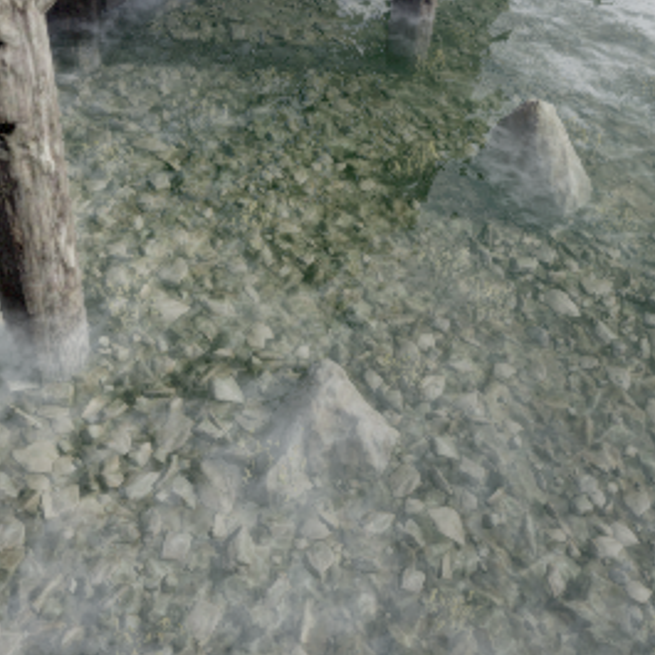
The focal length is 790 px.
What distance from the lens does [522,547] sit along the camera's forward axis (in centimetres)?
462

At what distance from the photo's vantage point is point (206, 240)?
582 centimetres

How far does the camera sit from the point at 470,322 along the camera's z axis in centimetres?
568

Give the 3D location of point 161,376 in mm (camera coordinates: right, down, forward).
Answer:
(-1023, 282, 5029)

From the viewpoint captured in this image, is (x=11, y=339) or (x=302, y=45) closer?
(x=11, y=339)

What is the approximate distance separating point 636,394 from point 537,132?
7.22ft

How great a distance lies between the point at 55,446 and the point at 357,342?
6.56ft

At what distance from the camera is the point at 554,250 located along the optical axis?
623 centimetres

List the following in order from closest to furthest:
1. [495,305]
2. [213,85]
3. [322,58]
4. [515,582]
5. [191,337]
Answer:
[515,582]
[191,337]
[495,305]
[213,85]
[322,58]

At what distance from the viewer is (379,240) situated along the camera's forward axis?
608 centimetres

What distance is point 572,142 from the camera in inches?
262

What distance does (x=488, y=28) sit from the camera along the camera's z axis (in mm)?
8411

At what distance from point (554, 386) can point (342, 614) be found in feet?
7.04

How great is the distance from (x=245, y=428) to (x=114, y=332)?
1130 mm

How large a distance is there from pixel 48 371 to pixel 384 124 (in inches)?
147

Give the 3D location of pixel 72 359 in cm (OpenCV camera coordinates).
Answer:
(-153, 17, 487)

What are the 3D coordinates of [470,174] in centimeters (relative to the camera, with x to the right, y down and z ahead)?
(126, -136, 676)

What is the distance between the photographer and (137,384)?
497 cm

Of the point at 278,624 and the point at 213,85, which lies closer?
the point at 278,624

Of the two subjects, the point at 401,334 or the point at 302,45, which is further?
the point at 302,45

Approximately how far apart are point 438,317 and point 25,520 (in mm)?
2906

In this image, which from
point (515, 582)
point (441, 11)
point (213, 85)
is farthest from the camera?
point (441, 11)

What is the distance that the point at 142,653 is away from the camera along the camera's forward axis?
3898mm
